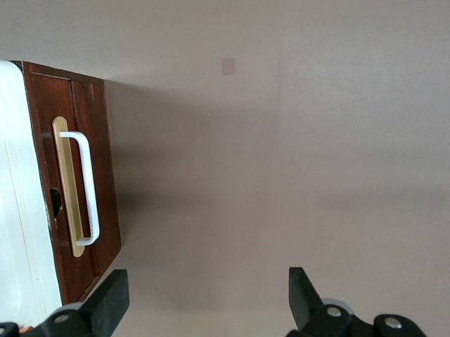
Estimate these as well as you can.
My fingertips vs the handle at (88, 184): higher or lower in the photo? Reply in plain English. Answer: In the photo, the fingertips appear lower than the handle at (88, 184).
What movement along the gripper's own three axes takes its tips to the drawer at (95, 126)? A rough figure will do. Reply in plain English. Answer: That's 0.21 meters left, 0.08 meters up and 0.33 meters forward.
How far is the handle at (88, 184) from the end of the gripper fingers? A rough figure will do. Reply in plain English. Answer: Looks like 0.31 meters.
